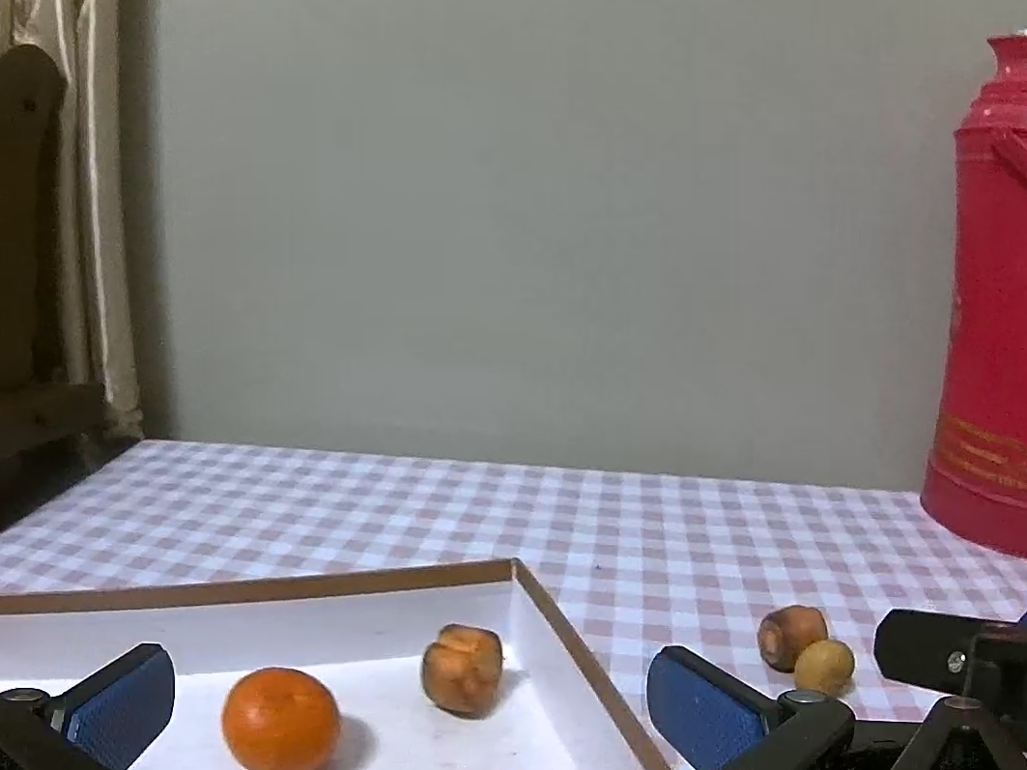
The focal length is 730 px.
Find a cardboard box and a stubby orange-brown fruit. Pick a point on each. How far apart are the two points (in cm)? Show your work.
Cardboard box: pixel (560, 731), depth ≈ 25.7 cm
Stubby orange-brown fruit: pixel (464, 662), depth ≈ 26.6 cm
Gap across the image ≈ 4.5 cm
Depth gap = 26.6 - 25.7 = 0.9 cm
Straight-line distance = sqrt(gap across the image^2 + depth gap^2) = sqrt(4.5^2 + 0.9^2) = 4.6 cm
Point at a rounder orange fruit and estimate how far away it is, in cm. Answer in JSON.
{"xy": [281, 714], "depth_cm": 22.9}
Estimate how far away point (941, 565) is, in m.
0.365
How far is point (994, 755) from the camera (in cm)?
6.4
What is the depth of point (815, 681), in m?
0.261
